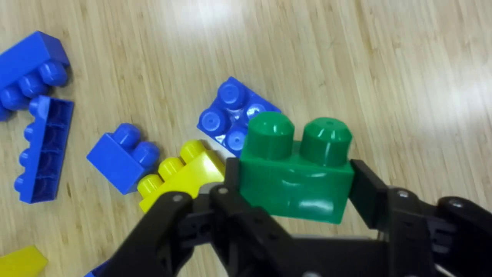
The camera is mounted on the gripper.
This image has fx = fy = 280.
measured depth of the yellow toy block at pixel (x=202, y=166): 291 mm
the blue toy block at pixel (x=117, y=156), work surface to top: 32 mm
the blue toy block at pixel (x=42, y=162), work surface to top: 35 mm
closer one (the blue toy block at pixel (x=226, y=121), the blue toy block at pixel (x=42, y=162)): the blue toy block at pixel (x=226, y=121)
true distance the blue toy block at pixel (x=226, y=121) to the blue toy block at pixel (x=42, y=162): 238 mm
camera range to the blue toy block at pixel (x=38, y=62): 325 mm
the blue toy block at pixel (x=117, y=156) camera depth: 308 mm
